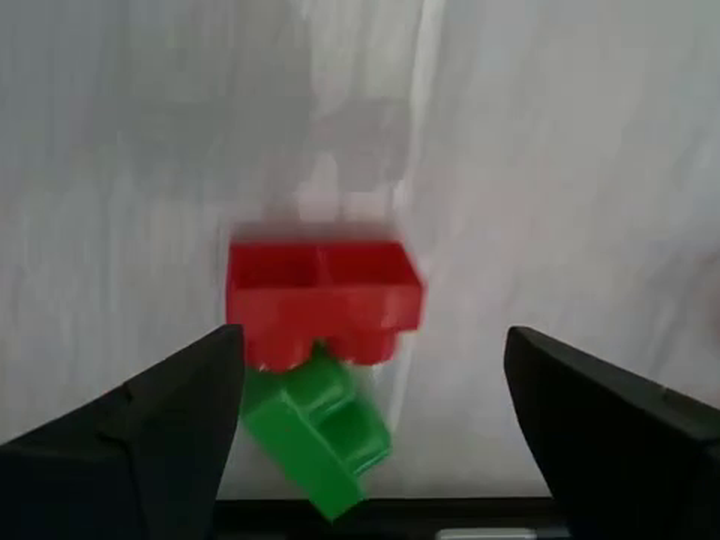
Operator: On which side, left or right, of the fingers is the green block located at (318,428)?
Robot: left
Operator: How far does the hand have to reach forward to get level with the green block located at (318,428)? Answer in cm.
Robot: about 6 cm
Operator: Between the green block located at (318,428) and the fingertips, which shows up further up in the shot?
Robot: the fingertips
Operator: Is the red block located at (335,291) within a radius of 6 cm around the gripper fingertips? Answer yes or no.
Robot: yes
